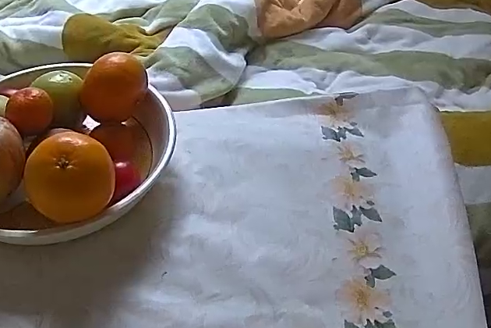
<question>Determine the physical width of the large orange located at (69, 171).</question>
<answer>2.3 in</answer>
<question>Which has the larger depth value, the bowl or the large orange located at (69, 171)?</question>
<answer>the bowl</answer>
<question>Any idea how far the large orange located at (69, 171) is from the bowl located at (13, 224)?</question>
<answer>3.2 in</answer>
